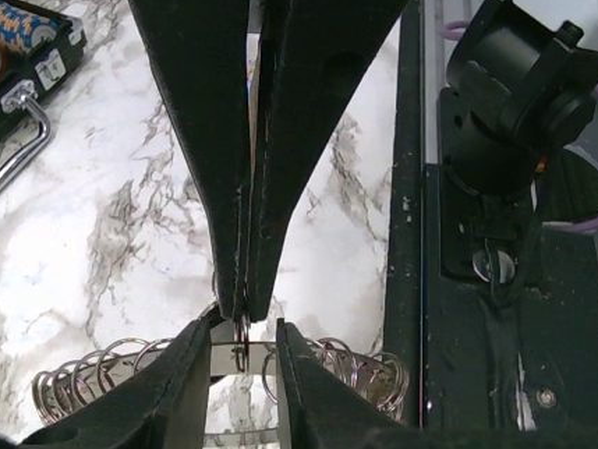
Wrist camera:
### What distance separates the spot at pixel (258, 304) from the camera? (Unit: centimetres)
~14.4 cm

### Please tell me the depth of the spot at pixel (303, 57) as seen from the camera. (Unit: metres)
~0.095 m

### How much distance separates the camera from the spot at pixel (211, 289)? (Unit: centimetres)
~38.0 cm

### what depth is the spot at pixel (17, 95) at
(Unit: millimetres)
~434 mm

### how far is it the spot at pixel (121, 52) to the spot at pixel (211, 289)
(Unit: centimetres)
~27.9 cm

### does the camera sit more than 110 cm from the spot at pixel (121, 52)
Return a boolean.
False

